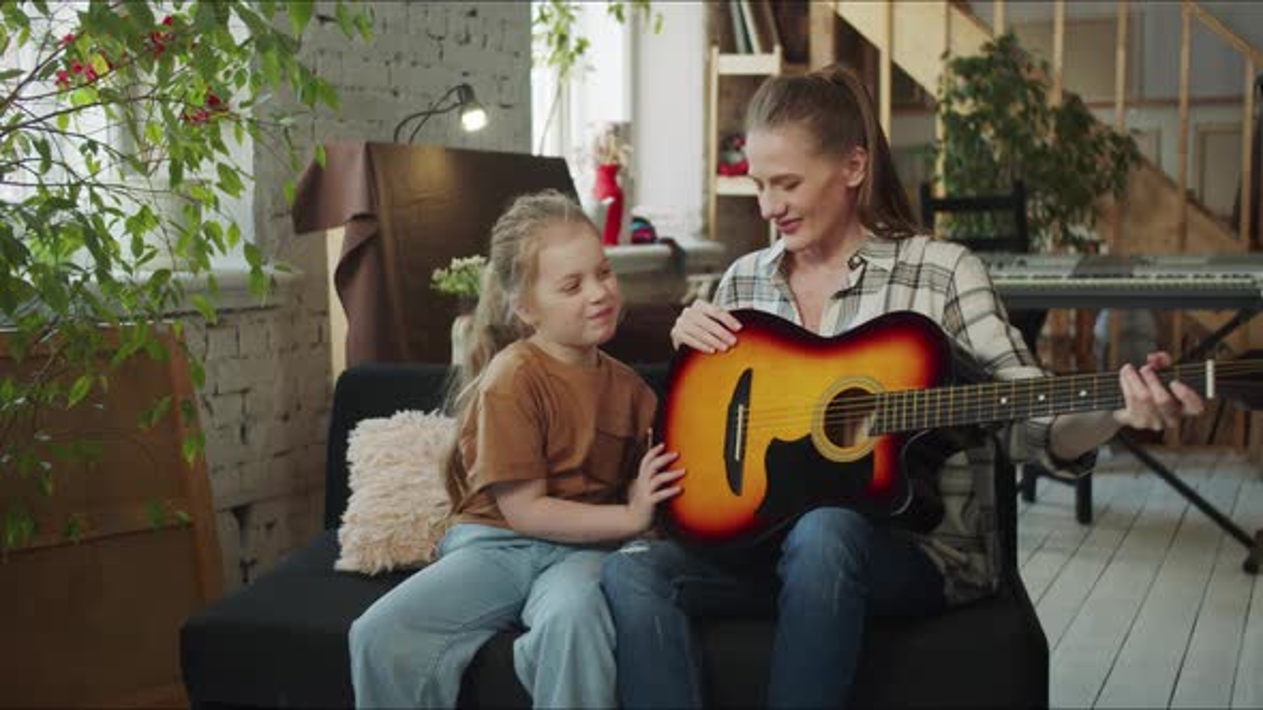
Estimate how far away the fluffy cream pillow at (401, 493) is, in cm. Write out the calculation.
Edge pixels: (403, 410), (389, 572)
Physical size ≈ 25.1 cm
Apparent size = √((403 − 389)² + (572 − 410)²) = 163 px
Focal length ≈ 1450 px
Distance = focal length × physical size / apparent size = 1450 × 25.1 / 163 = 223.3 cm
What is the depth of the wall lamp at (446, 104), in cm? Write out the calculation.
Edge pixels: (392, 131), (487, 115)
Physical size ≈ 25.7 cm
Apparent size = √((487 − 392)² + (131 − 115)²) = 96 px
Distance = focal length × physical size / apparent size = 1450 × 25.7 / 96 = 388.2 cm
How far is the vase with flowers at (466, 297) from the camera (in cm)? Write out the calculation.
Edge pixels: (477, 254), (453, 366)
Physical size ≈ 25.3 cm
Apparent size = √((477 − 453)² + (366 − 254)²) = 115 px
Distance = focal length × physical size / apparent size = 1450 × 25.3 / 115 = 319.0 cm
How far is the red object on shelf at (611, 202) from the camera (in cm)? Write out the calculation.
Edge pixels: (604, 162), (615, 245)
Physical size ≈ 28.1 cm
Apparent size = √((615 − 604)² + (245 − 162)²) = 84 px
Distance = focal length × physical size / apparent size = 1450 × 28.1 / 84 = 485.1 cm
